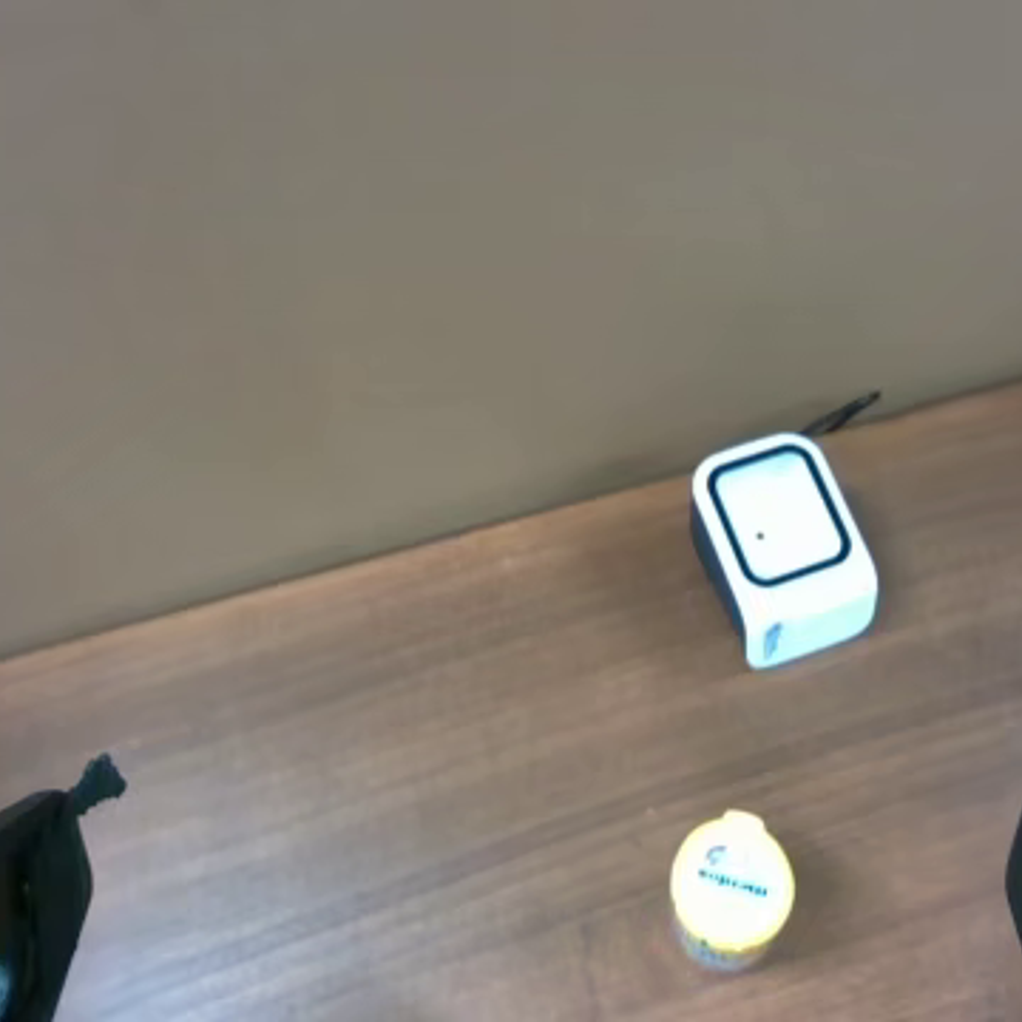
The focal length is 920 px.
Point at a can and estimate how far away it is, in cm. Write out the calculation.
Pixel: (731, 870)
Endpoints: (671, 889), (793, 889)
Apparent size = 793 − 671 = 122 px
True size ≈ 5.7 cm
Depth = focal length × true size / apparent size = 920 × 5.7 / 122 = 43.0 cm
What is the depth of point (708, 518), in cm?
58.1
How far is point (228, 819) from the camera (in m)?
0.58
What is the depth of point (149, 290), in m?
0.48
